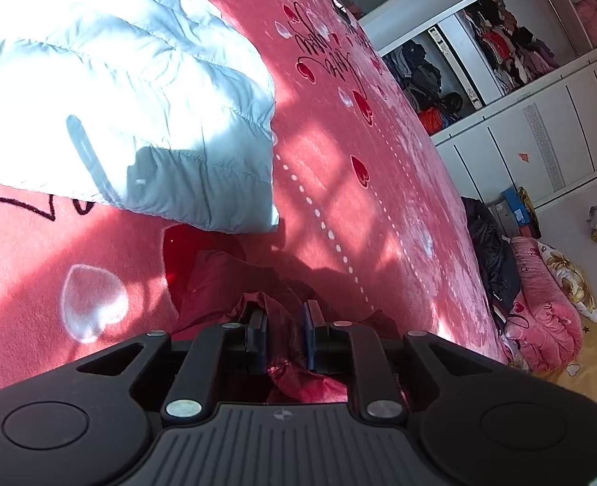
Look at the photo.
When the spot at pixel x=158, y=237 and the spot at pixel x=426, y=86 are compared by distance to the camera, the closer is the spot at pixel x=158, y=237.
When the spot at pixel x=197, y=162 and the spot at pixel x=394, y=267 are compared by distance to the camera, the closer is the spot at pixel x=197, y=162.
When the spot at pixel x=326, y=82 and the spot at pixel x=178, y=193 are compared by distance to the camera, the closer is the spot at pixel x=178, y=193.
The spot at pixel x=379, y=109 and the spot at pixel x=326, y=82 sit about 26.7 cm from each other.
